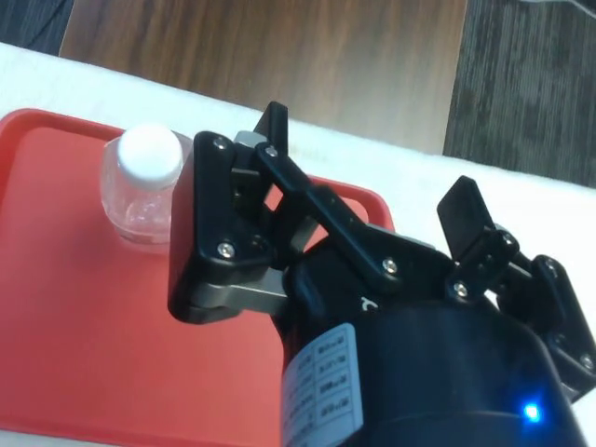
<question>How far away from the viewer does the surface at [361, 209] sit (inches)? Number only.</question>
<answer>21.9</answer>
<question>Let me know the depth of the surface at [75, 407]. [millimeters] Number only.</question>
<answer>470</answer>
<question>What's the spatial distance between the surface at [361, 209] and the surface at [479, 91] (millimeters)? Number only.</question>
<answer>1043</answer>
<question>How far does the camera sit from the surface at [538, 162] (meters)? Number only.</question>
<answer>1.465</answer>
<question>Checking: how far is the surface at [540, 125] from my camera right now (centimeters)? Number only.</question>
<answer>148.2</answer>
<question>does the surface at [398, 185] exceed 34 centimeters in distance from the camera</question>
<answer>Yes</answer>
